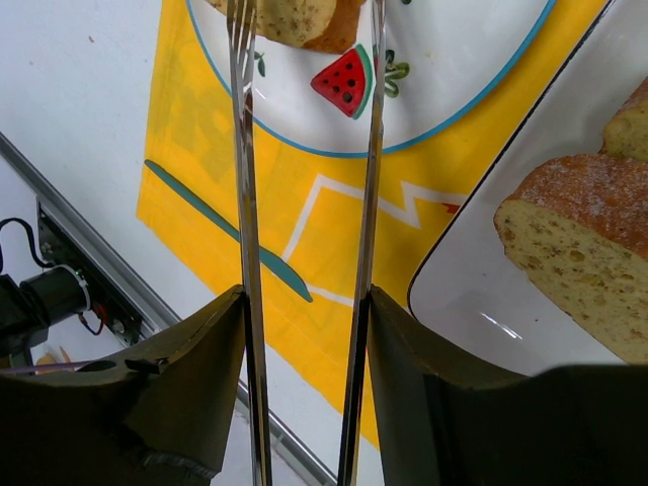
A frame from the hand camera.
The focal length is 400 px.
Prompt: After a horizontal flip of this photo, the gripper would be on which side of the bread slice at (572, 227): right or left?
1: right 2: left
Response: 1

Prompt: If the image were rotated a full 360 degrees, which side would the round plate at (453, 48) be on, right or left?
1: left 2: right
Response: 2

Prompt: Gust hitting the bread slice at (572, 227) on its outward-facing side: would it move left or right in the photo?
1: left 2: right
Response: 1

